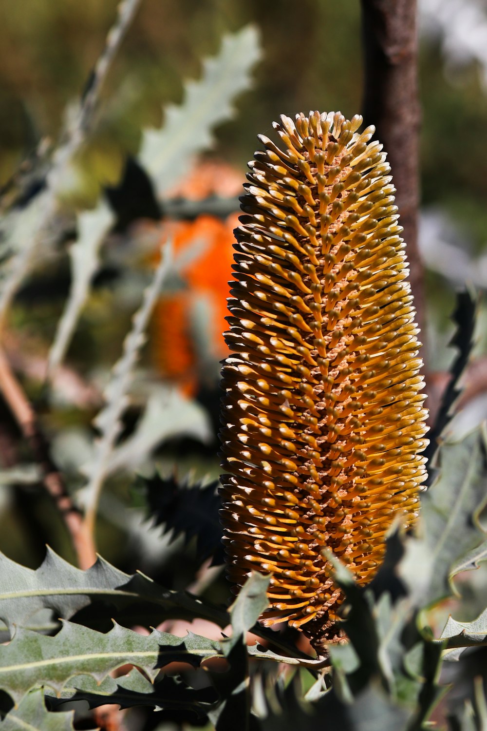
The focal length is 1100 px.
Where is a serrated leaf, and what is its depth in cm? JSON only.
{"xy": [120, 391], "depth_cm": 34.7}
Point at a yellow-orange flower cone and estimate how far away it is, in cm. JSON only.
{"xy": [320, 371], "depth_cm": 25.1}
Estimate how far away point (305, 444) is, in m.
0.255
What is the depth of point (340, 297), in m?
0.251
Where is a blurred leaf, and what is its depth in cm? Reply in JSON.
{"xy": [456, 368], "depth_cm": 29.0}
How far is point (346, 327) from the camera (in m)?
0.252
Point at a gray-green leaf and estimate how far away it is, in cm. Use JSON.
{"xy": [200, 110], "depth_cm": 40.0}
